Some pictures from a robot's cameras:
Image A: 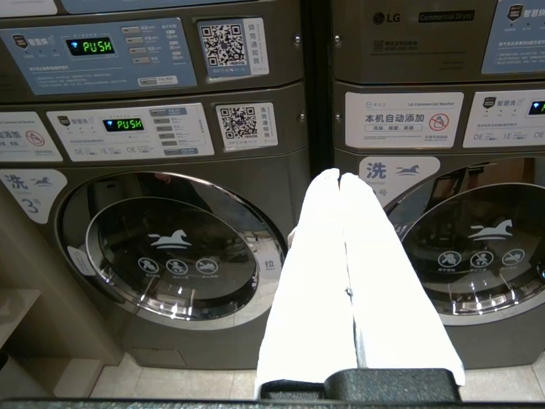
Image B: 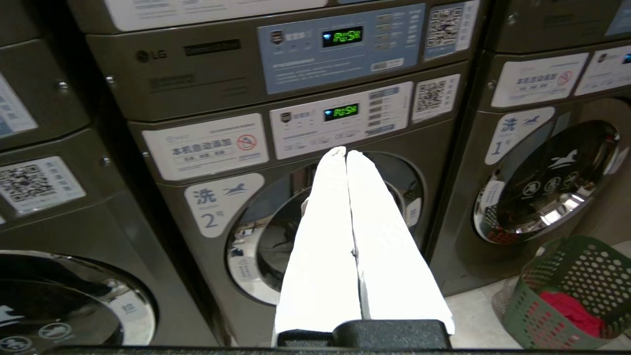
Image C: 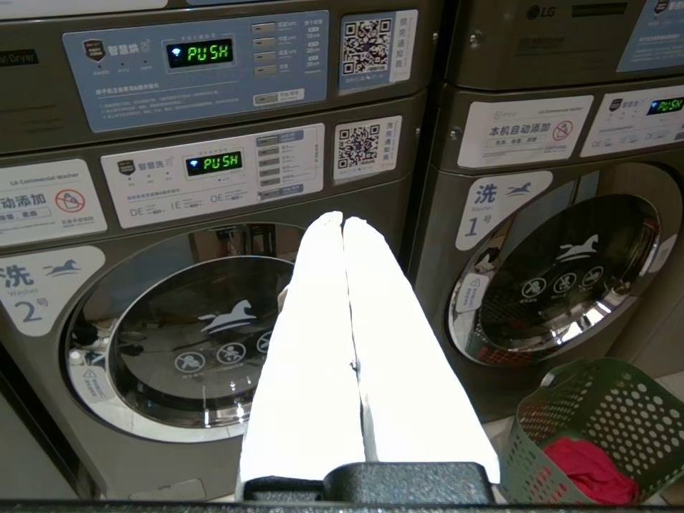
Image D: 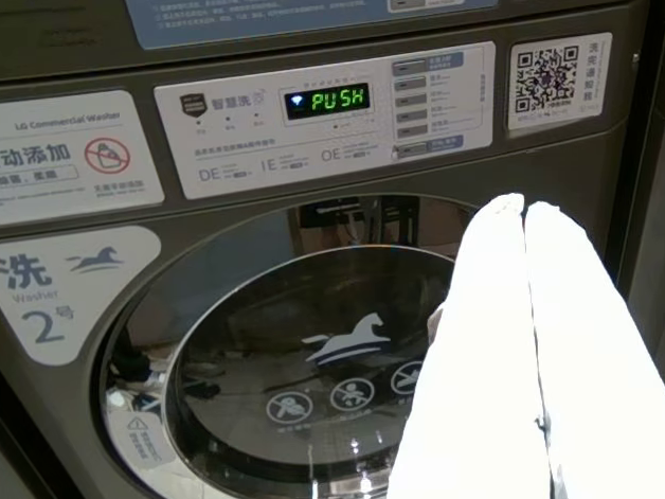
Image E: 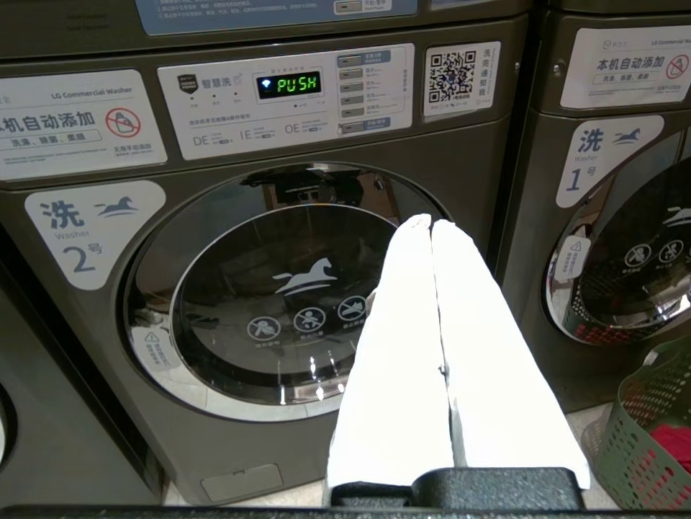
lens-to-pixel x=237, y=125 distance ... 0.550 metres
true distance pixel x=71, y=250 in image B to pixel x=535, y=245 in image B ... 1.447 metres
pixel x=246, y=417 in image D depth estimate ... 0.846 metres
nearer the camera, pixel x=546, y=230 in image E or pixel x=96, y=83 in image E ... pixel x=96, y=83 in image E
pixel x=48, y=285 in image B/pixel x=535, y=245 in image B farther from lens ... pixel x=535, y=245 in image B
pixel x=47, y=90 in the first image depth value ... 0.655 metres
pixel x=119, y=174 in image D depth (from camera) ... 0.608 metres
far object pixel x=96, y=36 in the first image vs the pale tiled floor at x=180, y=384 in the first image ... the pale tiled floor at x=180, y=384 in the first image
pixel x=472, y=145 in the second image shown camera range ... 0.810 metres
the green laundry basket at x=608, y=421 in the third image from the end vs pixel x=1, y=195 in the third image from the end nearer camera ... pixel x=1, y=195 in the third image from the end
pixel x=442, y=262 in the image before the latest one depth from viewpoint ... 0.746 metres
